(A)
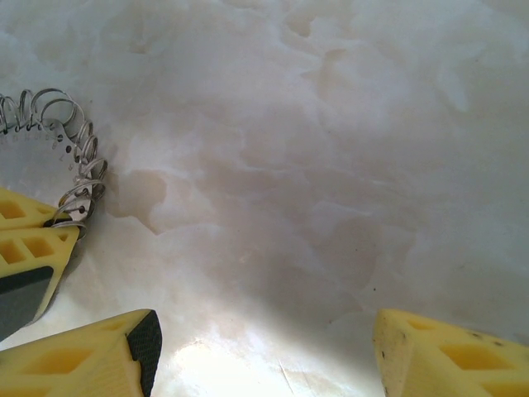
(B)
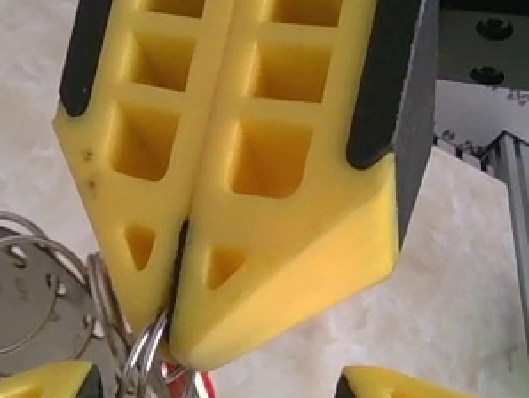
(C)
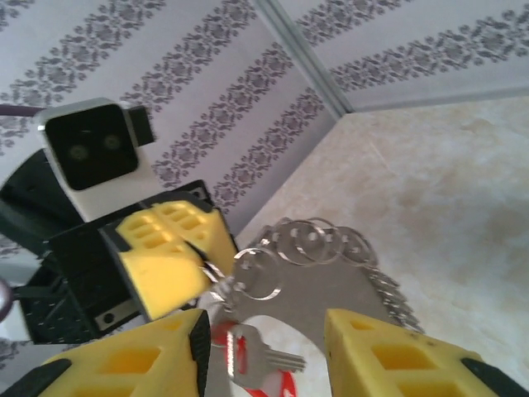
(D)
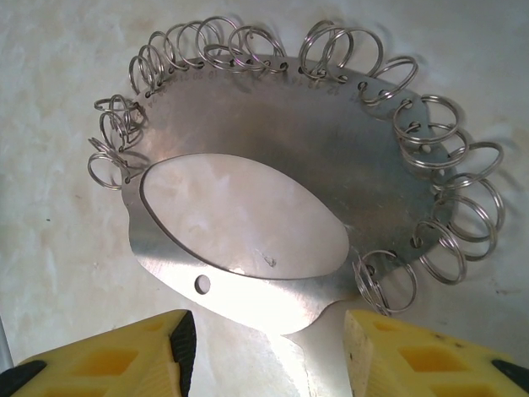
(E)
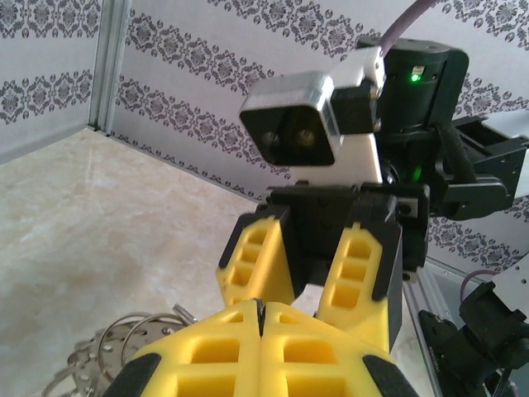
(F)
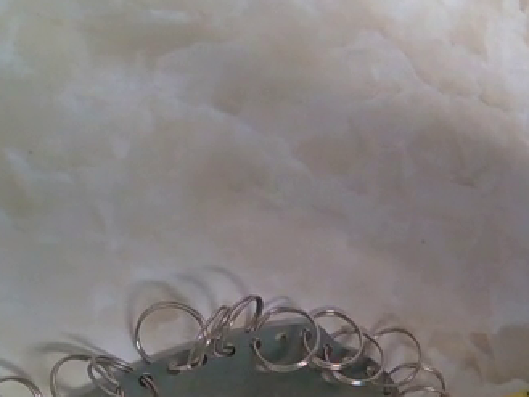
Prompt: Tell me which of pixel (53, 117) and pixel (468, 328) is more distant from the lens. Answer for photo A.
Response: pixel (53, 117)

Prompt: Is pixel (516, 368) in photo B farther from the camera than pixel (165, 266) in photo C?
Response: yes

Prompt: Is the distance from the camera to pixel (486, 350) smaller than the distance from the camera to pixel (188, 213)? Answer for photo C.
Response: no

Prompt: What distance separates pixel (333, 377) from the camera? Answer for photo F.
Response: 224 mm

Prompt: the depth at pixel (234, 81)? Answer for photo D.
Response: 166 mm

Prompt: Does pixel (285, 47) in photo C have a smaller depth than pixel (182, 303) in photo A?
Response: no

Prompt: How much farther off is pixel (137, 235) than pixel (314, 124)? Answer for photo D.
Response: 32 mm

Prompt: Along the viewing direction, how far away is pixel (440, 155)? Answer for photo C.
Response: 473 mm

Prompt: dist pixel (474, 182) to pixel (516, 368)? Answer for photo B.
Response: 197 mm

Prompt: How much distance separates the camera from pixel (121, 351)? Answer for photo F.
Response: 201 mm

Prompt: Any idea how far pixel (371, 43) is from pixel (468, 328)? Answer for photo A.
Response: 110 mm

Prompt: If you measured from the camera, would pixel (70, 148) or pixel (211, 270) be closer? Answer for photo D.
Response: pixel (211, 270)

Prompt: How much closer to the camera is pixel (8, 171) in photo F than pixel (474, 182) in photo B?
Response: 461 mm

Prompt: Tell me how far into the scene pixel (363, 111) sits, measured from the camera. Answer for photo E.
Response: 141 mm

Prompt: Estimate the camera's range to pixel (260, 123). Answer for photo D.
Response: 155 mm

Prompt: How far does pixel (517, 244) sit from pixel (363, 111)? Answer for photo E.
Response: 791 mm

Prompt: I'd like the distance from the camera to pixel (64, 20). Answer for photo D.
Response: 239 mm

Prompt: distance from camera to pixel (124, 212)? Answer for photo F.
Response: 215 mm

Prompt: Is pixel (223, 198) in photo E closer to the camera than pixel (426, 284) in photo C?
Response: no

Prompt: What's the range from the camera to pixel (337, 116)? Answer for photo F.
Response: 258 mm

